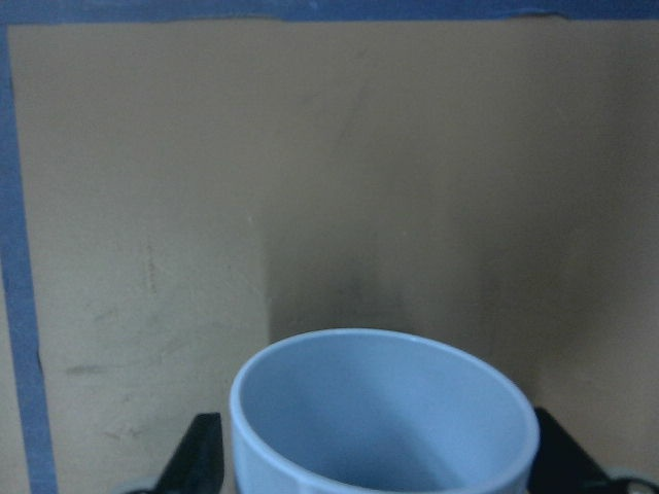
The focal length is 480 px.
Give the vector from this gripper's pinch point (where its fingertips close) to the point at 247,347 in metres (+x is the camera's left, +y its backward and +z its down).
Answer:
(0.042, -0.008, -0.023)

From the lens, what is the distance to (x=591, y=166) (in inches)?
6.33

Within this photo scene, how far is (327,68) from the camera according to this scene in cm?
15.4

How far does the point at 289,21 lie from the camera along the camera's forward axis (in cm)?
15.1

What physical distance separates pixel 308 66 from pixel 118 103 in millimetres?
62

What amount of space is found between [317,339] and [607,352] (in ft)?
0.34

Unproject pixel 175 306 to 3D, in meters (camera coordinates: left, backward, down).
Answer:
(0.054, -0.165, 0.020)

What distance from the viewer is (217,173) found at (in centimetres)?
15.8

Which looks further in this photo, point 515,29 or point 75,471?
point 75,471

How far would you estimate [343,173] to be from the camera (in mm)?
159

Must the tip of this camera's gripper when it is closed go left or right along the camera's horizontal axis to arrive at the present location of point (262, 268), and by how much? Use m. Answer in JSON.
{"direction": "left", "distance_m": 0.036}

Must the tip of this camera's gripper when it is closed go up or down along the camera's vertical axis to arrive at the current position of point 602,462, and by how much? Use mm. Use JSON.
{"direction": "down", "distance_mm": 23}

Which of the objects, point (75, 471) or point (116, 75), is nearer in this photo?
point (116, 75)

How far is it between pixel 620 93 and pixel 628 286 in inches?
2.61

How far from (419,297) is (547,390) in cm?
5.9

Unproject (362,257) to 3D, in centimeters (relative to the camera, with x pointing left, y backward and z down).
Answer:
(-1.1, -16.4, 0.3)

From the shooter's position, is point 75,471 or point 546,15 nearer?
point 546,15

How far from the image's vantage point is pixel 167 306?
0.17 m

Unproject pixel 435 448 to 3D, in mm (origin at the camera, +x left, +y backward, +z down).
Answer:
(-34, -154, 64)

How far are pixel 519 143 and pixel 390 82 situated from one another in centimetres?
4.7

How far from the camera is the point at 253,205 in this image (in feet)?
0.53

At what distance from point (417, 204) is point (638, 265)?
3.20 inches

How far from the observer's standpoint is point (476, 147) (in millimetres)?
159

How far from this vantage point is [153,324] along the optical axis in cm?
16.6

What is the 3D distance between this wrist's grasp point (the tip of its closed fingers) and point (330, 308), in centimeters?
4.0
